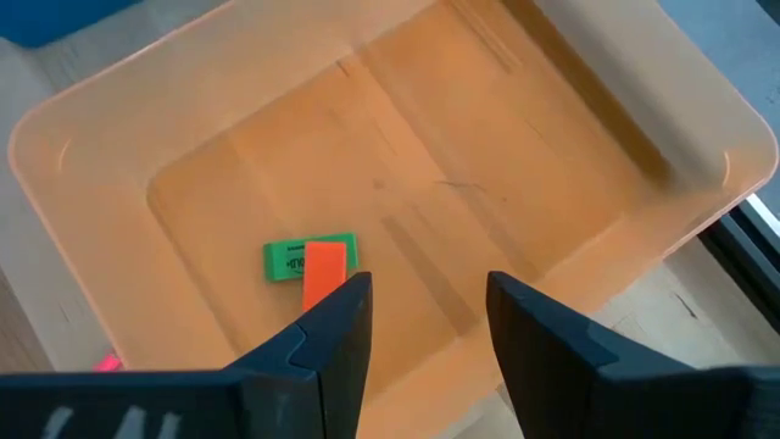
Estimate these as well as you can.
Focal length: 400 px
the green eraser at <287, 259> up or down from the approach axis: down
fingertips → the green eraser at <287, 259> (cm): 11.4
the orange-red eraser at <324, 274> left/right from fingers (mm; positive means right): -47
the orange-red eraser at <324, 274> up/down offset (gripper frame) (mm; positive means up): -38
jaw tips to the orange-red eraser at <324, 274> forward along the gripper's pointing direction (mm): 78
